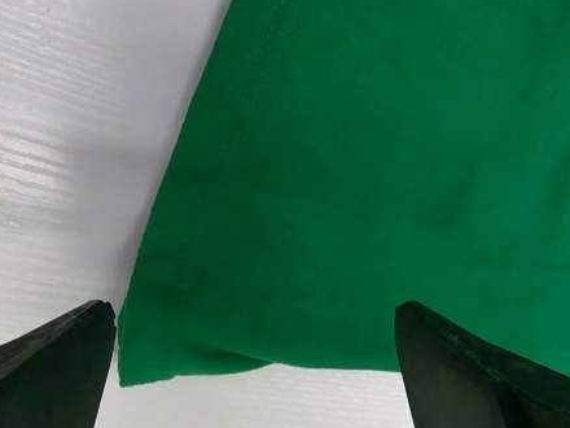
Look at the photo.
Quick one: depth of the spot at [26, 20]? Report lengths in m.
0.145 m.
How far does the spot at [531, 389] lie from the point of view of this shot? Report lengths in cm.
8.0 cm.
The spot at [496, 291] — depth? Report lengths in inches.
8.3 in.
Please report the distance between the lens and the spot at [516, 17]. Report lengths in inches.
6.7 in.
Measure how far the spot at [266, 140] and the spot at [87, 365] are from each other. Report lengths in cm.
8.9 cm.
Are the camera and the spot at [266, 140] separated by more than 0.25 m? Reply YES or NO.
NO.
